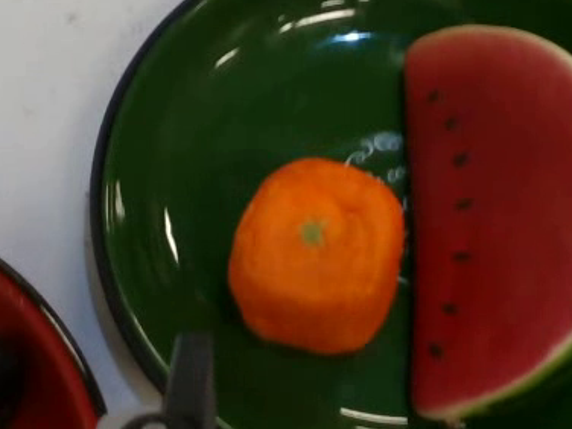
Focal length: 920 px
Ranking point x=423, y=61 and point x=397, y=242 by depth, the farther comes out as point x=423, y=61.
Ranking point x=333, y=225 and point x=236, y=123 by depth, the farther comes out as point x=236, y=123.
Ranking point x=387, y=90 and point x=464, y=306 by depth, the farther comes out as point x=387, y=90.
